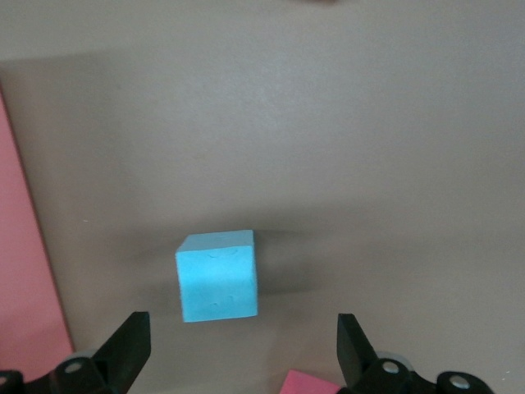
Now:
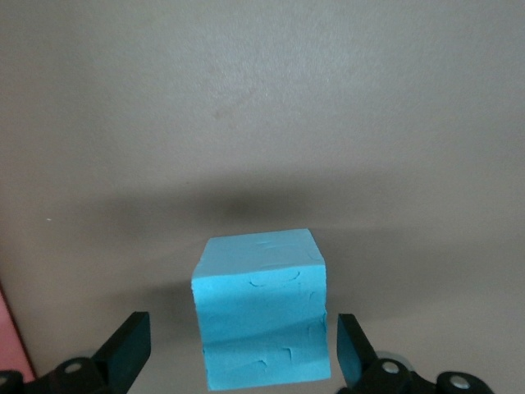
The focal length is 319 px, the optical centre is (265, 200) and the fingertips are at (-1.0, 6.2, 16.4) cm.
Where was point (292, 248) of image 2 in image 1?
[237, 239]
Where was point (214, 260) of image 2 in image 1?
[190, 244]
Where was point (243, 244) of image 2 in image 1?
[209, 237]
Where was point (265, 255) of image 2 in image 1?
[220, 242]
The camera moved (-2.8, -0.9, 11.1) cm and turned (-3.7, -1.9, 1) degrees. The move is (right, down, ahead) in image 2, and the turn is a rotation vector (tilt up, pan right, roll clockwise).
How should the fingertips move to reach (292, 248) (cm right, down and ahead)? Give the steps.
Same point in image 1: (237, 239)
Lens distortion: small
With the camera's turn undone = (237, 239) rotated by (3.7, 1.9, -1) degrees = (248, 219)
Shift in x = 248 - 292 = -44 px
Pixels from centre = 248 - 265 = -17 px
Depth = (focal length · move right - pixels from centre · move ahead) / shift = (319 · (-2.8) - (-17) · 11.1) / (-44) = (-893.2 - (-188.7)) / (-44) = -704.5 / (-44) = 16.0 cm
Right of the camera = (x - centre x) · depth / focal length = (292 - 265) · 16.0 / 319 = 1.4 cm
Down from the camera = (y - centre y) · depth / focal length = (248 - 200) · 16.0 / 319 = 2.4 cm
From the fingertips = (right, down, depth) - fingertips = (1.4, 2.4, 16.0) - (-1.0, 6.2, 16.4) = (2.4, -3.8, -0.4) cm
Would closing now pinch that exact spot? no
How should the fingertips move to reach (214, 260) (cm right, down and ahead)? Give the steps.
Same point in image 1: (190, 244)
Lens distortion: small
With the camera's turn undone = (190, 244) rotated by (3.7, 1.9, -1) degrees = (202, 224)
Shift in y = 224 - 260 = -36 px
Pixels from centre = 224 - 200 = 24 px
Depth = (focal length · move down - pixels from centre · move ahead) / shift = (319 · (-0.9) - 24 · 11.1) / (-36) = (-287.1 - 266.4) / (-36) = -553.5 / (-36) = 15.4 cm
Right of the camera = (x - centre x) · depth / focal length = (214 - 265) · 15.4 / 319 = -2.5 cm
Down from the camera = (y - centre y) · depth / focal length = (260 - 200) · 15.4 / 319 = 2.9 cm
From the fingertips = (right, down, depth) - fingertips = (-2.5, 2.9, 15.4) - (-1.0, 6.2, 16.4) = (-1.5, -3.3, -1.0) cm
Would closing now pinch that exact spot? no
